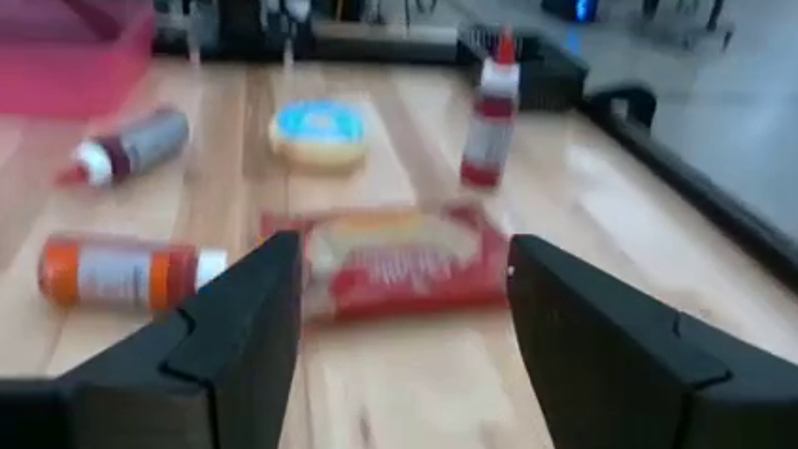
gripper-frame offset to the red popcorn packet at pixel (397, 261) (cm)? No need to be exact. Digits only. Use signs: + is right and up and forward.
[2, -13, 22]
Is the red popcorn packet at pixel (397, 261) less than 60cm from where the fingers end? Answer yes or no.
Yes.
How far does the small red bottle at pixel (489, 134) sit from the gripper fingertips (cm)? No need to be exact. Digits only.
38
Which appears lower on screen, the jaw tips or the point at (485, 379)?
The point at (485, 379).
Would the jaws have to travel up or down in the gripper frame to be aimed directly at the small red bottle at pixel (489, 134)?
down
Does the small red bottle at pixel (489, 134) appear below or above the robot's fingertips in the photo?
Above.
